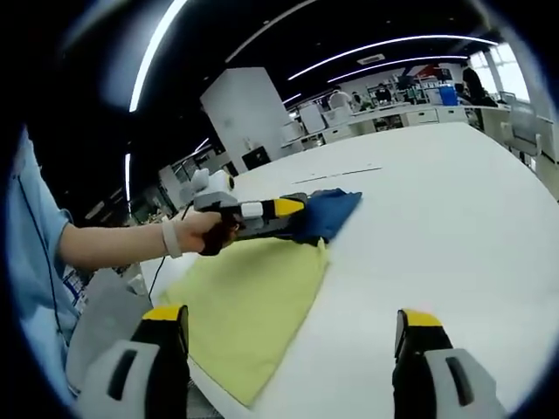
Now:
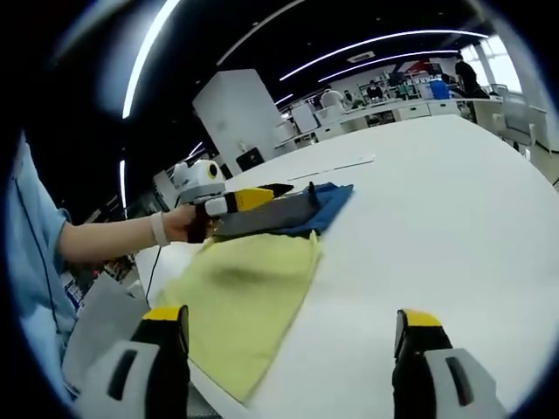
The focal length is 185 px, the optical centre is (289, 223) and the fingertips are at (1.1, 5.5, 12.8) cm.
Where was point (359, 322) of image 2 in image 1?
[363, 330]
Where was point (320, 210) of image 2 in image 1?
[328, 217]
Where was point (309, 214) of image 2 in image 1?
[317, 220]
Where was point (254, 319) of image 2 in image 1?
[260, 324]
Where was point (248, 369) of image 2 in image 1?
[254, 374]
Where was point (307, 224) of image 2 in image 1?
[314, 231]
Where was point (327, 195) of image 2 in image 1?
[335, 201]
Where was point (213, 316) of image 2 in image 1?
[218, 320]
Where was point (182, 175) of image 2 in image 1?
[200, 182]
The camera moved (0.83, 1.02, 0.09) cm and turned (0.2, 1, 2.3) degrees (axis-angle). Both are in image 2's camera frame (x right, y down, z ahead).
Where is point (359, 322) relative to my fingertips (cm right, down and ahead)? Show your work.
Match in image 1: (363, 330)
Lens distortion: too large to triangulate
Estimated depth ~ 13.7 cm
Right of the camera ~ 6.2 cm
Down from the camera ~ 8.7 cm
Offset = (right, down, depth) - fingertips = (6.2, 8.7, 13.7) - (1.1, 5.5, 12.8) = (5.1, 3.2, 0.9) cm
Would the fingertips close on that exact spot? no
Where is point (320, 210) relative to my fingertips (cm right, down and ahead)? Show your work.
Match in image 1: (328, 217)
Lens distortion: small
With the camera's turn undone = (328, 217) rotated by (-0.2, -1, -2.3) degrees = (324, 216)
Disparity in y = 216 - 210 = 6 px, too small to triangulate
Estimated depth ~ 31.8 cm
Right of the camera ~ 5.6 cm
Down from the camera ~ -2.2 cm
Offset = (right, down, depth) - fingertips = (5.6, -2.2, 31.8) - (1.1, 5.5, 12.8) = (4.5, -7.7, 19.0) cm
Would the fingertips close on that exact spot? no
